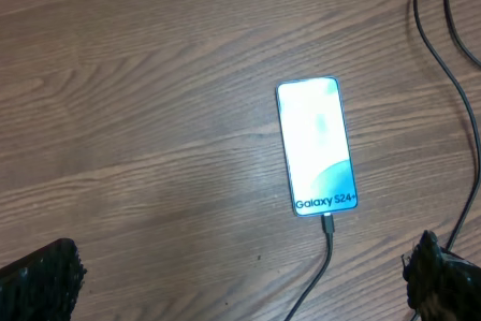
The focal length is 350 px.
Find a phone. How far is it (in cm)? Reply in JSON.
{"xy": [310, 104], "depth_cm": 41.4}
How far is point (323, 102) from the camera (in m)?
0.414
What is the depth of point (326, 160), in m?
0.406
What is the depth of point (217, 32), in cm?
42.7
